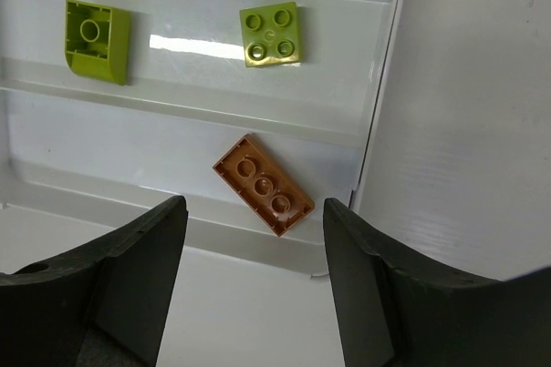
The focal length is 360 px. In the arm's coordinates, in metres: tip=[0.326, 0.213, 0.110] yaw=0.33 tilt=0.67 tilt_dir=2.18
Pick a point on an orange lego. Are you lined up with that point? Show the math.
Orange lego: at (263, 183)
Spot straight below the gripper: (288, 158)
Error right in the picture ≈ -0.016 m
Error up in the picture ≈ -0.016 m
Picture right, in the arm's axes = (cos(yaw), sin(yaw)) = (cos(0.33), sin(0.33)) = (0.946, 0.324)
Picture up, in the arm's axes = (-sin(yaw), cos(yaw)) = (-0.324, 0.946)
Move = error right · picture right + error up · picture up = -0.016 · (0.946, 0.324) + (-0.016) · (-0.324, 0.946) = (-0.010, -0.020) m
Goal = tip + move = (0.326, 0.213) + (-0.010, -0.020) = (0.316, 0.193) m
Distance to move = √((-0.010)² + (-0.020)²) = 0.022 m
Lined up (within 0.02 m)? 0.022 ≥ 0.02, so no
